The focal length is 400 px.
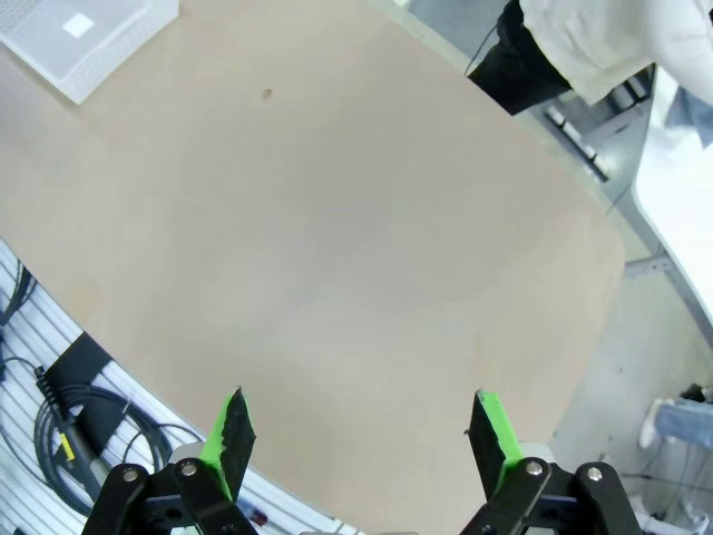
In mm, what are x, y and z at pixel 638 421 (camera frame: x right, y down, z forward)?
(1474, 731, 1676)

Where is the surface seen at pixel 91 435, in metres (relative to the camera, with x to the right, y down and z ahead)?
(-0.386, 0.222, 0.471)

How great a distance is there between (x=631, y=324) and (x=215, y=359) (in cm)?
201.0

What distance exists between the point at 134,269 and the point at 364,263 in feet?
0.861

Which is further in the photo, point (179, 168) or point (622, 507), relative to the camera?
point (179, 168)

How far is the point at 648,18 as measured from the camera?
1.464 ft

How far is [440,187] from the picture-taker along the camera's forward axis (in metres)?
0.507

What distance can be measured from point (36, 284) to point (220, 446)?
0.582 meters

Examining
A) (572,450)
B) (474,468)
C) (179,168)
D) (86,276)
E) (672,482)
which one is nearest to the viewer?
(86,276)

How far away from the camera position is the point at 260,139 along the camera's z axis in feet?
1.488

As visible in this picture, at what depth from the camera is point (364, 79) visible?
0.501 metres

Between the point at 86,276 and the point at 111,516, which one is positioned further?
the point at 86,276

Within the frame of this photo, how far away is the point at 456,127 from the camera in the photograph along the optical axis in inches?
20.79

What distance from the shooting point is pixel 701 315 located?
6.339 feet

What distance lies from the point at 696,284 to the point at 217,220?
0.959 meters

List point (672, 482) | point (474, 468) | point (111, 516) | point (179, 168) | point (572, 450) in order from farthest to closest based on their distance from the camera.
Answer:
point (672, 482) → point (572, 450) → point (474, 468) → point (179, 168) → point (111, 516)

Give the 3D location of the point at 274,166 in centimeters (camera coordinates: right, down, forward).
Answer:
(-9.7, -13.5, 45.4)

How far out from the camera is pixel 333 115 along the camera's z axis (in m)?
0.482

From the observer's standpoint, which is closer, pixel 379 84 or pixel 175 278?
pixel 175 278

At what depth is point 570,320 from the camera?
1.772ft

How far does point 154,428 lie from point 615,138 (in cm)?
245.0

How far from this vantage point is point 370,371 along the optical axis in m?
0.453

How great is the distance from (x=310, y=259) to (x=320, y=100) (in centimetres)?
20.7
